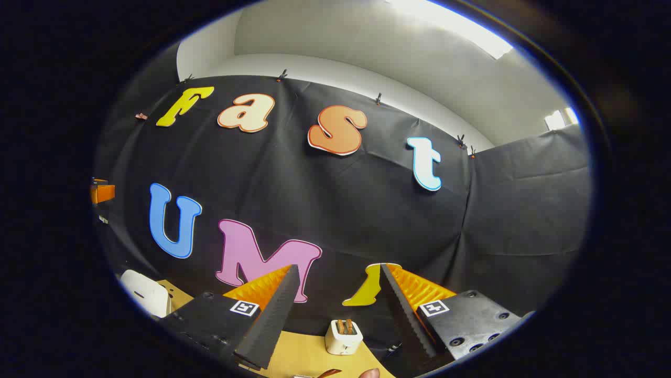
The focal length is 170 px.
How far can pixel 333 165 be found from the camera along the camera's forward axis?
0.59m

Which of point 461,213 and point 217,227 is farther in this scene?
point 461,213

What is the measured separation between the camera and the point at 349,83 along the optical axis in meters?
0.86

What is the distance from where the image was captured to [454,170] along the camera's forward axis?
2.221 ft

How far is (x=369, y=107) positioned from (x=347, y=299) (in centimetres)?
100.6

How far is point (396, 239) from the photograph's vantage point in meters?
0.60

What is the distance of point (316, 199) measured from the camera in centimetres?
57.3

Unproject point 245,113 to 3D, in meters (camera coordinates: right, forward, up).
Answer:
(-0.392, 0.570, 0.390)

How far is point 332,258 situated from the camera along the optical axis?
567 mm

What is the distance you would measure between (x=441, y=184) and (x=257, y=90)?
979mm

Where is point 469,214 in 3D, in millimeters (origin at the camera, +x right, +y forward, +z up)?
(645, 626, -120)

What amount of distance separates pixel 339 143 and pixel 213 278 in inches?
32.09

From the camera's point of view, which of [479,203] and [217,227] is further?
[479,203]

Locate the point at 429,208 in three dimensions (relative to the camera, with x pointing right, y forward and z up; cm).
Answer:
(38.0, 61.6, -7.2)

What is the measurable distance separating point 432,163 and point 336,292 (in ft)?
2.47

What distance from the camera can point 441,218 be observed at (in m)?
0.62

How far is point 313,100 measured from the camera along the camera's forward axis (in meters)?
0.66

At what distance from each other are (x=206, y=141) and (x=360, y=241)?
75.5 centimetres

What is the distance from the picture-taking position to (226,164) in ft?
1.74

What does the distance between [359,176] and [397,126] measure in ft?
1.21
